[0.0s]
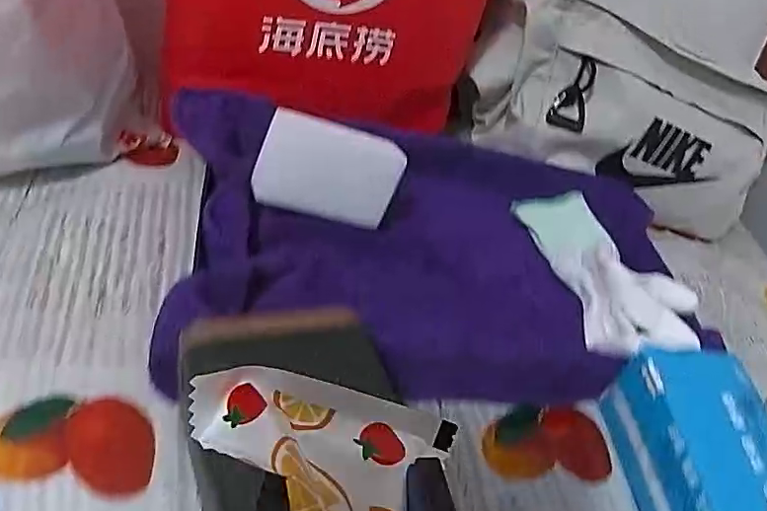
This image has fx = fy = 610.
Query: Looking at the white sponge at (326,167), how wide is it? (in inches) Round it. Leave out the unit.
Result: 2
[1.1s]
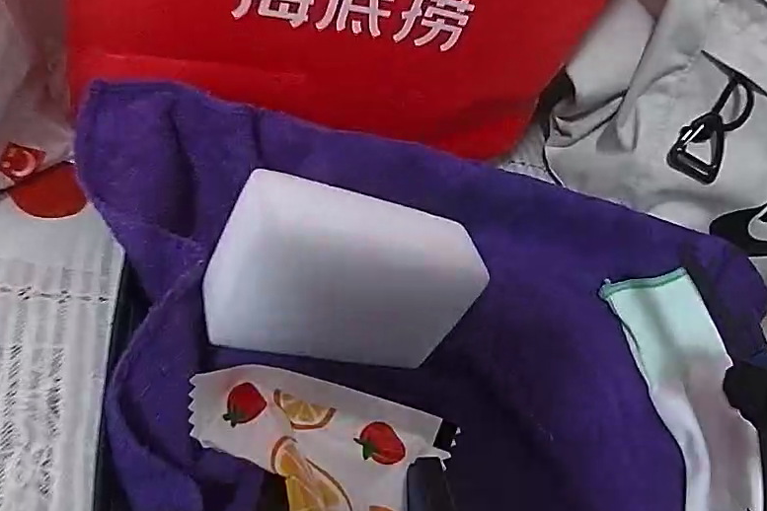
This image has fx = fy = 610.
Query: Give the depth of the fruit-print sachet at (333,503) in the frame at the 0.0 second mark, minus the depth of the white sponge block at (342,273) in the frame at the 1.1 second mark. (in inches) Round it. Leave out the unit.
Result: -3
